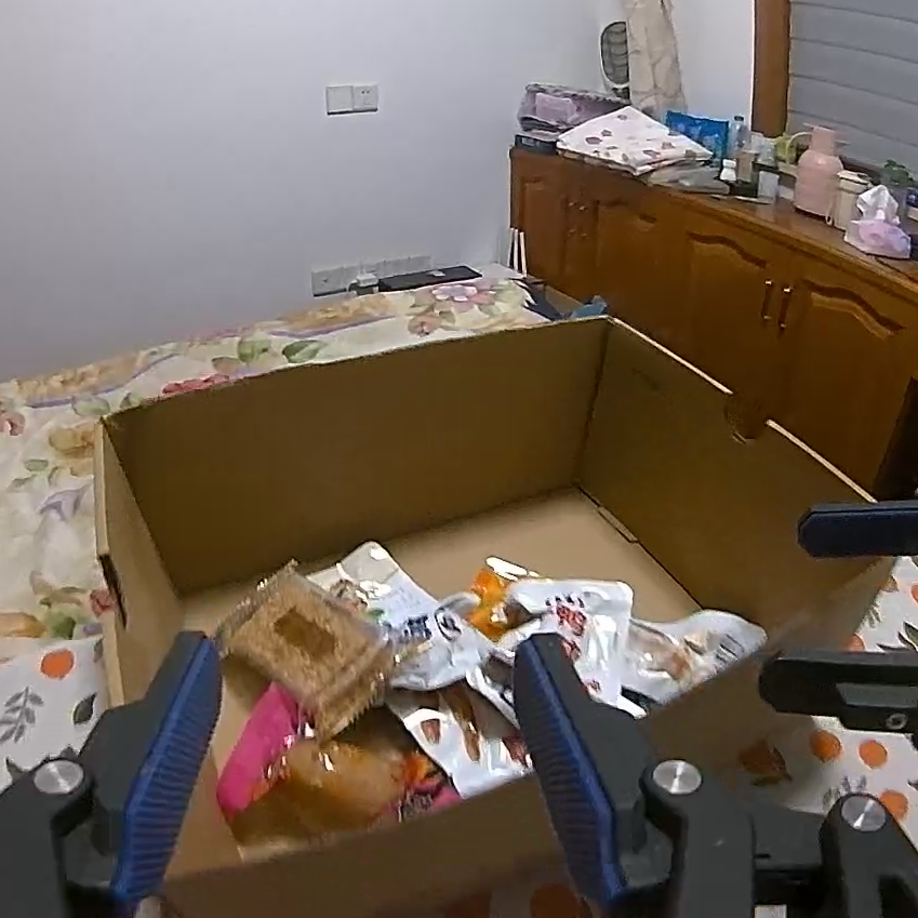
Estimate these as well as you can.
Operator: What is the depth of the pink packet at (256, 743) relative to the open cardboard box at (375, 451), as seen from the camera: farther or closer?
Robot: Closer
Operator: Does the brown biscuit pack at (305, 640) measure over 5 in across?
Robot: No
Operator: On screen, must the brown biscuit pack at (305, 640) move down or up to reach the open cardboard box at (375, 451)?
Robot: Up
Operator: Measured from the open cardboard box at (375, 451), is the pink packet at (256, 743) up or down in the camera frame?
Robot: Down
Operator: In which horizontal direction must the brown biscuit pack at (305, 640) be translated to be centred in the frame?
Robot: Right
